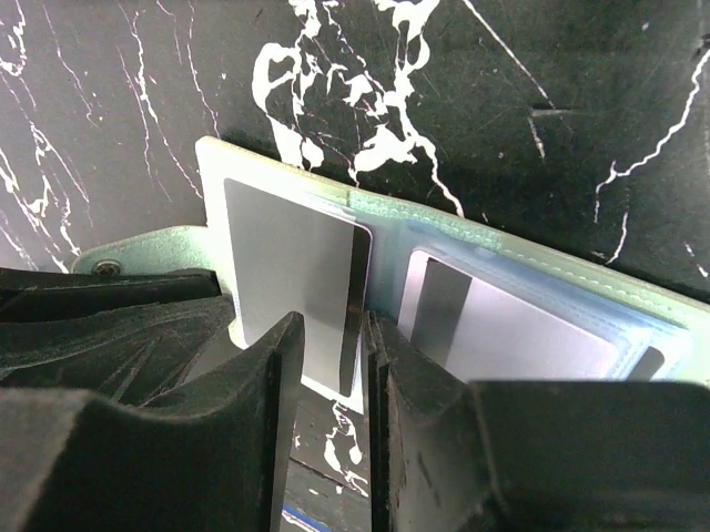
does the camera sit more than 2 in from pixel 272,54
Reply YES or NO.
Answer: YES
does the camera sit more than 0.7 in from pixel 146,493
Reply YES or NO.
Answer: YES
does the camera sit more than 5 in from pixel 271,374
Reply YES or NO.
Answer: NO
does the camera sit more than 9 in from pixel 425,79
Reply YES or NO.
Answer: NO
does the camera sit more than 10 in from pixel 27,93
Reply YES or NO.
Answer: NO
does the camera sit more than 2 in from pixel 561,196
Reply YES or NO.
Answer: YES
